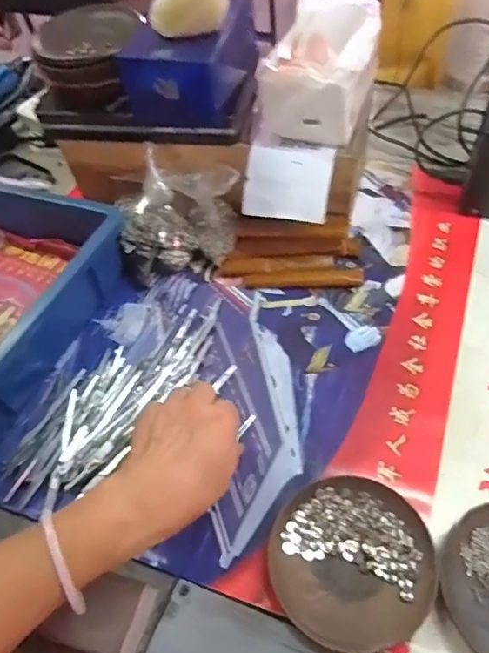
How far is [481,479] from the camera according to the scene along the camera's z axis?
1.214 ft

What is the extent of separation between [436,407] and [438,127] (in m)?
0.42

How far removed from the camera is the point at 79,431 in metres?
0.41

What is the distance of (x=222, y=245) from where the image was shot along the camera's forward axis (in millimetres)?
536

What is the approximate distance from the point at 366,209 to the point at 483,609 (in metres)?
0.42

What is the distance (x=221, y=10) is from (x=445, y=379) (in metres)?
0.39

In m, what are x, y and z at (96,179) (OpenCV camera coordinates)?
(-0.185, -0.182, 0.631)

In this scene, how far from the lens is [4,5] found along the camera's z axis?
4.458 ft

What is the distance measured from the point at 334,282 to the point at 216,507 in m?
0.26

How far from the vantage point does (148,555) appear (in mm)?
355

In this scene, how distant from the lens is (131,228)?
21.36 inches

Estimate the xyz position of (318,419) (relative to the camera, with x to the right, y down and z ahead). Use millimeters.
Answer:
(66, 82, 417)

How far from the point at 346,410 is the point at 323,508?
9.6cm

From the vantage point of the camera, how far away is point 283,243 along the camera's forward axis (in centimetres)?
52.6

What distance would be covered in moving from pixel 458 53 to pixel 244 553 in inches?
27.08

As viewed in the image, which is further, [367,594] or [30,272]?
[30,272]

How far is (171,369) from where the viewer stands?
1.448 ft

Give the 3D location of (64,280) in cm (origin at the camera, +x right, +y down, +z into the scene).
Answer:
(-16.4, -4.0, 45.3)

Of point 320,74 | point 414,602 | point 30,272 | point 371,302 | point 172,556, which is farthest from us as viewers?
point 30,272

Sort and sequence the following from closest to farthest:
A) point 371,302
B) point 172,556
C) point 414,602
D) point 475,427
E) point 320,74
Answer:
point 414,602 → point 172,556 → point 475,427 → point 320,74 → point 371,302

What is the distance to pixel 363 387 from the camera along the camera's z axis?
1.433 ft

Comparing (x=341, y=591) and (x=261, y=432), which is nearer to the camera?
(x=341, y=591)

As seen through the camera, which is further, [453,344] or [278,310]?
[278,310]
